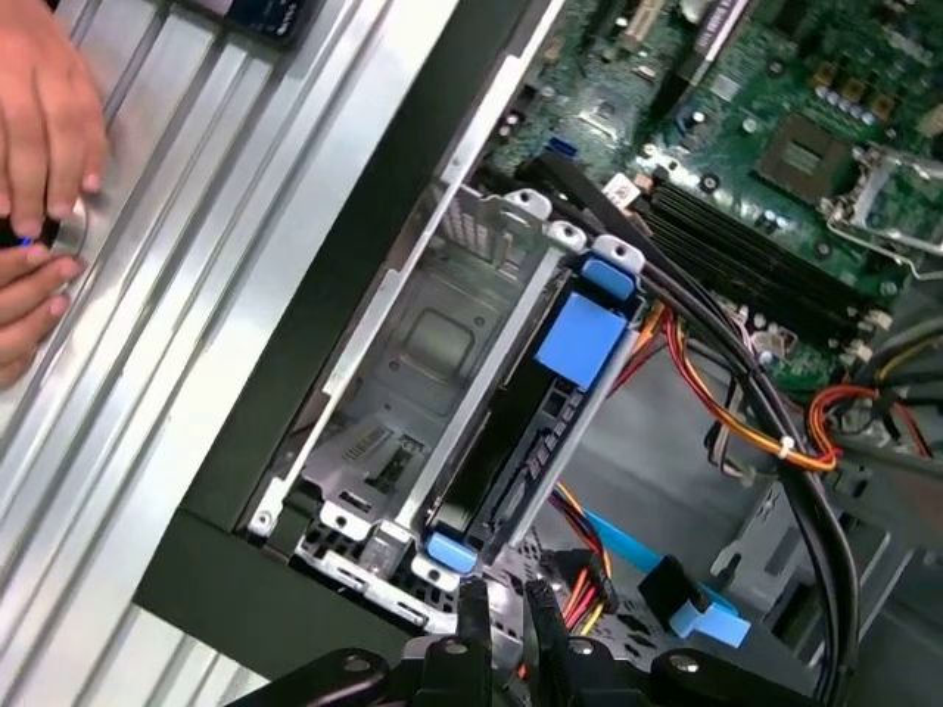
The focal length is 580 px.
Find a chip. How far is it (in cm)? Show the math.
Pixel: (806, 161)
Edge pixels: (773, 142), (844, 183)
Apparent size = √((844 - 773)² + (183 - 142)²) = 82 px
Real size ≈ 4.7 cm
Distance from the camera = focal length × real size / apparent size = 580 × 4.7 / 82 = 33.2 cm
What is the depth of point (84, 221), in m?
0.349
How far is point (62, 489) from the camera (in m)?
0.360
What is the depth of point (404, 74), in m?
0.345
